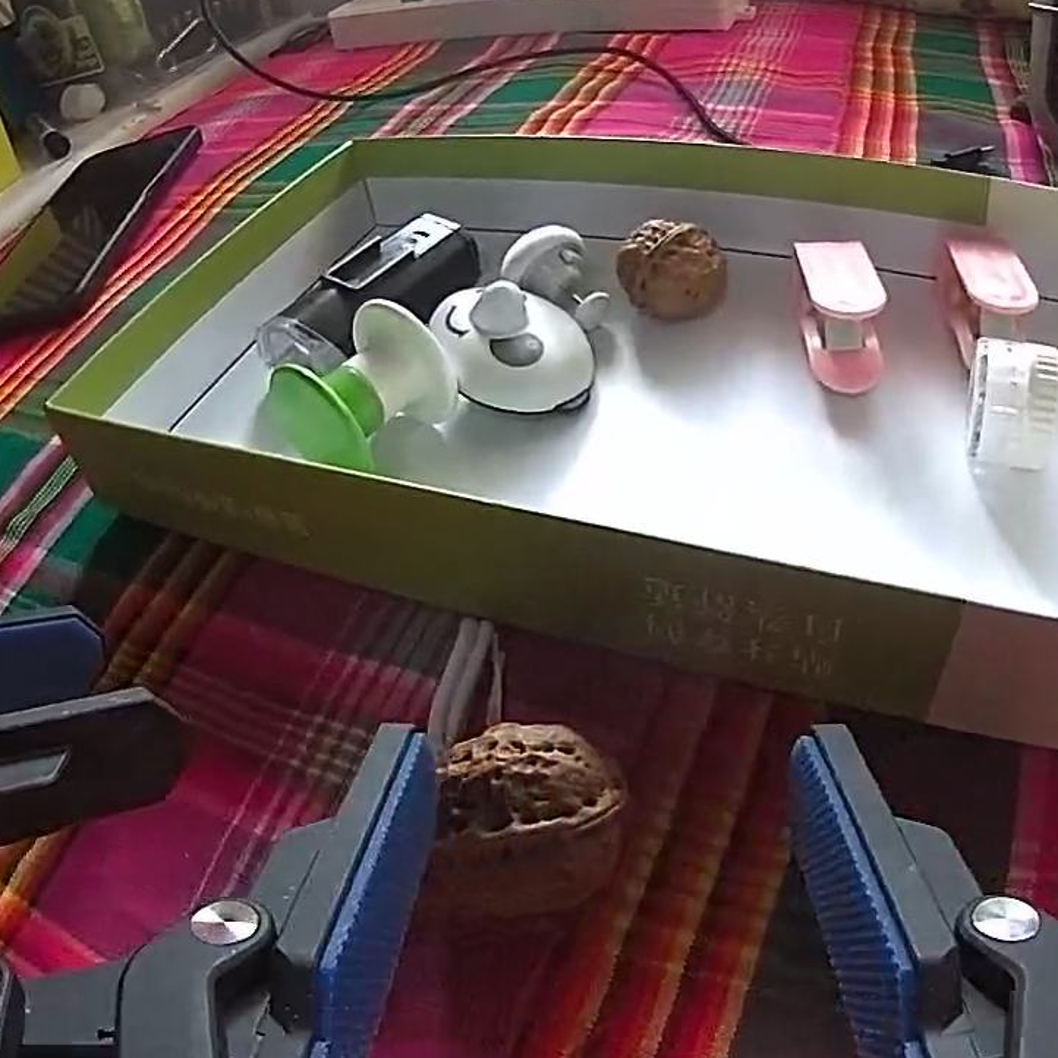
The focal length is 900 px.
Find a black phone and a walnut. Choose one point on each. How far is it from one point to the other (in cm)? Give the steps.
Black phone: pixel (53, 267), depth ≈ 31.1 cm
Walnut: pixel (671, 267), depth ≈ 22.1 cm
Offset in the image plane ≈ 24.7 cm
Depth offset = 31.1 − 22.1 = 9.0 cm
Total distance = √(offset in the image plane² + depth offset²) = √(24.7² + 9.0²) = 26.3 cm
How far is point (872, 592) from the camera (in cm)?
12.9
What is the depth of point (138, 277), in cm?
31.2
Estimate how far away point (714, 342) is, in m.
0.230
